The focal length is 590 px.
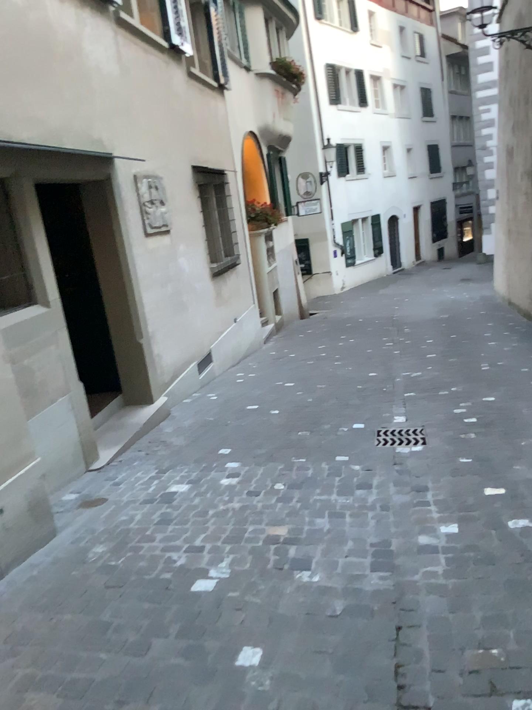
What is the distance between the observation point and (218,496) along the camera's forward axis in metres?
3.55

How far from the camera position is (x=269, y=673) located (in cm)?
195

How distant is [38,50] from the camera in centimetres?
428

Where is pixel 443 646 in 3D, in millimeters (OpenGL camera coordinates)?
(613, -1025, -2016)

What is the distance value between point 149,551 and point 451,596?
55.9 inches

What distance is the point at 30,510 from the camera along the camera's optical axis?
300 centimetres

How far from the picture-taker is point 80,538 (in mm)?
3098

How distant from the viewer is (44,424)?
152 inches

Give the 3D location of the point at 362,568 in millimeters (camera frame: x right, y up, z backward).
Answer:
(431, -971, -2578)

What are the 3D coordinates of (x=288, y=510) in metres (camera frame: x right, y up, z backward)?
(0.13, -0.90, -3.25)

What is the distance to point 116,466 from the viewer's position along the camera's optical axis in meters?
4.34

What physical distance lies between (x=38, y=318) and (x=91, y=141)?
1.79 m

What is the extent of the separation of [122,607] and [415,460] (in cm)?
218

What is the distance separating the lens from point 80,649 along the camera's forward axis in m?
2.14

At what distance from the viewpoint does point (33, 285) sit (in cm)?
399

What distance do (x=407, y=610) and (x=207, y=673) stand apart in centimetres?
79

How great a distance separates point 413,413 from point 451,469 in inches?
50.8

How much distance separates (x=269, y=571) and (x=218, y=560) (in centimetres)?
27
